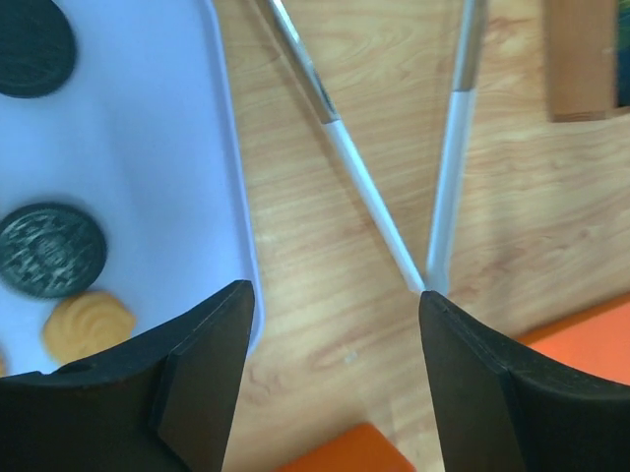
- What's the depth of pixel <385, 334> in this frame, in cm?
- around 30.7 centimetres
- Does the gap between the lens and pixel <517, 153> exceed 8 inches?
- yes
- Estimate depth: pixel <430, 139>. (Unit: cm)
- around 29.4 centimetres
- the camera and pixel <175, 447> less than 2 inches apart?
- no
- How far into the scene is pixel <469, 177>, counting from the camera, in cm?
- around 31.5 centimetres
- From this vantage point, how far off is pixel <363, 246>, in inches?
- around 11.3 inches
